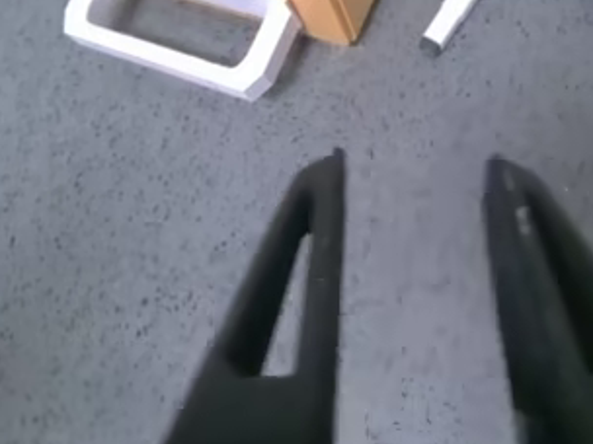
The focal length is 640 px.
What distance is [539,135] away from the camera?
347 millimetres

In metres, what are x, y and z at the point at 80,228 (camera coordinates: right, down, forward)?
(-0.135, 0.004, 0.420)

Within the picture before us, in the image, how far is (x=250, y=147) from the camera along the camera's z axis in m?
0.398

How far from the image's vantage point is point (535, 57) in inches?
14.12

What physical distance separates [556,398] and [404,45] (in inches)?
13.74

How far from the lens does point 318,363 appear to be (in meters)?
0.080

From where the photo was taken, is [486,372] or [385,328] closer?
[486,372]

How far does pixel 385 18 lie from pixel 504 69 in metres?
0.083

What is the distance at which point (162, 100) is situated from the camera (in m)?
0.426

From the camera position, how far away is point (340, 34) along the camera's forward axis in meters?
0.378

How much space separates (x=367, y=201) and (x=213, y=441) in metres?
0.302

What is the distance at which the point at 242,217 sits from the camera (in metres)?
0.388

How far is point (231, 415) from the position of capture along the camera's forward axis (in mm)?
74

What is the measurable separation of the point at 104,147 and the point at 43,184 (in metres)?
0.047

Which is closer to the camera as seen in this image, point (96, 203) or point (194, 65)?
point (194, 65)

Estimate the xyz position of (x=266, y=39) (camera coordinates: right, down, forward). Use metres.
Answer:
(-0.016, -0.104, 0.363)

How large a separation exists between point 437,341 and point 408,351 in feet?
0.055

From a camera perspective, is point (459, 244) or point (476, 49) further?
point (476, 49)

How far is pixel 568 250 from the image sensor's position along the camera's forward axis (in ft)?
0.259

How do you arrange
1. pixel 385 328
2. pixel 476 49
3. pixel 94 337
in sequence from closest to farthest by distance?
pixel 385 328 → pixel 476 49 → pixel 94 337

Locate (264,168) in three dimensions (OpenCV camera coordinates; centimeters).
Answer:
(-1.8, -3.3, 39.2)

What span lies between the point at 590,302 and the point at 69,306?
1.247 feet

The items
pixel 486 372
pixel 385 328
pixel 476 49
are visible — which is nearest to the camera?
pixel 486 372
